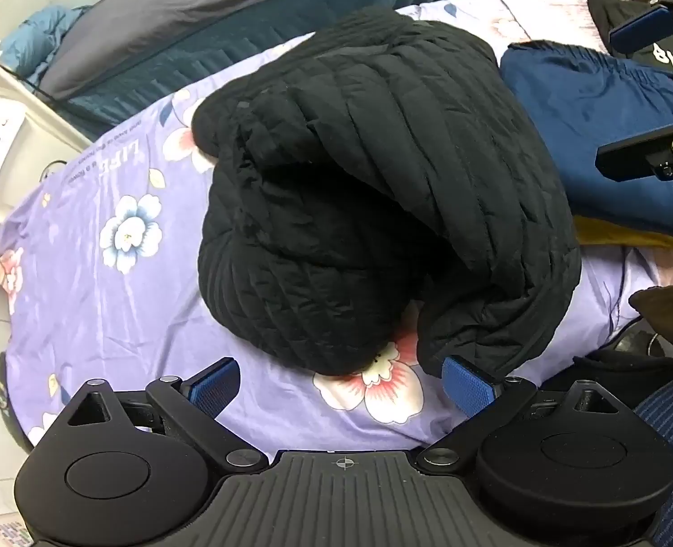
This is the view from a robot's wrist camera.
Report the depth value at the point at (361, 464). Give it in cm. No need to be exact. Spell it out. Six centimetres.
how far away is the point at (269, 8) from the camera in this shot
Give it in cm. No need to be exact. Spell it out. Seventy-four centimetres.
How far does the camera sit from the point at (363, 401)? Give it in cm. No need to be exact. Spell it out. Thirty-six centimetres.
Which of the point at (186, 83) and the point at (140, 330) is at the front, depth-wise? The point at (140, 330).
